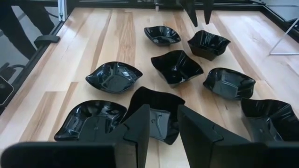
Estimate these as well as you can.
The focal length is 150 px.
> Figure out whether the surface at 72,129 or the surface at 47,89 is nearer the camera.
The surface at 72,129.
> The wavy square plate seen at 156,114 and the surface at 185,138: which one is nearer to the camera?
The surface at 185,138.
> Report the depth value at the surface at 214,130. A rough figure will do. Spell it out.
Sixty-seven millimetres.
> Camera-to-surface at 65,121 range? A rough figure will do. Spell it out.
Two hundred forty-nine millimetres.
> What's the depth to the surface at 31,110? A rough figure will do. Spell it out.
Two hundred seventy-three millimetres.
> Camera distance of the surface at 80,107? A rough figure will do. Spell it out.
Two hundred forty-nine millimetres.
